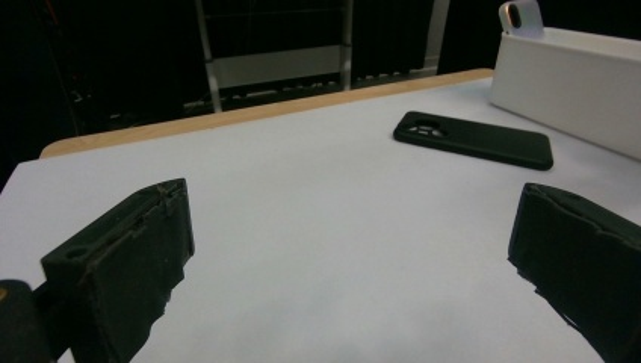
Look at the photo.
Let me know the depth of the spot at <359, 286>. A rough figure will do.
8 in.

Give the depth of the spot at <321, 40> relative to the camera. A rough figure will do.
79 in.

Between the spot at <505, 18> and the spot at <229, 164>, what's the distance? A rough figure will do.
16 in.

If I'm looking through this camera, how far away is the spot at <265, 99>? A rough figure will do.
85 in.

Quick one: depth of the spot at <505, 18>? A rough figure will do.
17 in.

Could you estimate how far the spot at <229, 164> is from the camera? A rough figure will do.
13 in.

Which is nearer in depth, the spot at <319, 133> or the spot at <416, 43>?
The spot at <319, 133>.

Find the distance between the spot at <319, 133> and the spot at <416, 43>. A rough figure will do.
98 in.

